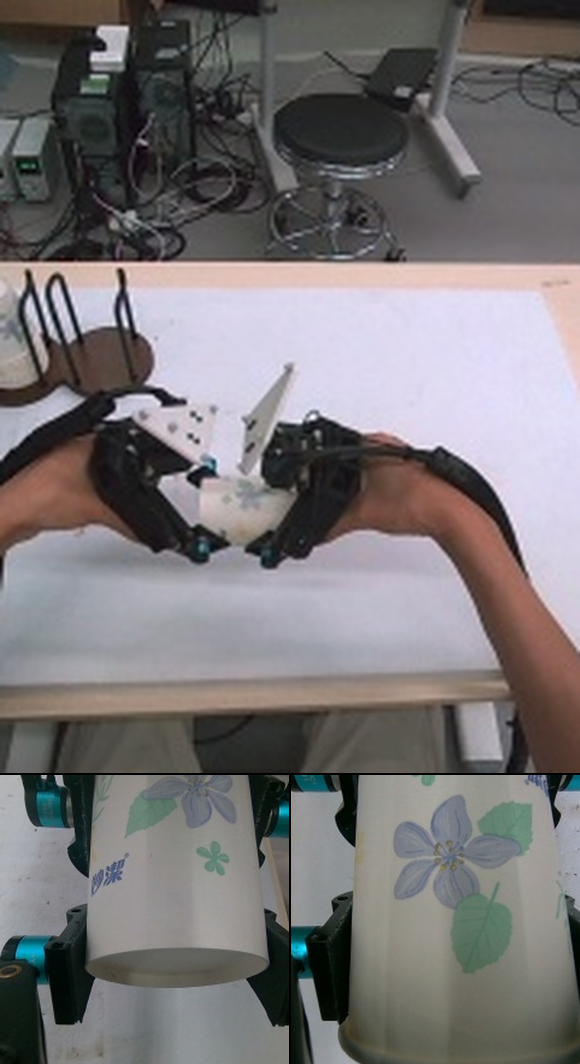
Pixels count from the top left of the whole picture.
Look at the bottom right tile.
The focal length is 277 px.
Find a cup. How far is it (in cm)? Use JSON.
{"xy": [457, 929], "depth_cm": 5.4}
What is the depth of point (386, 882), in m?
0.06
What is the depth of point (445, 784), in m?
0.06
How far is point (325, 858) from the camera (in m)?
0.20
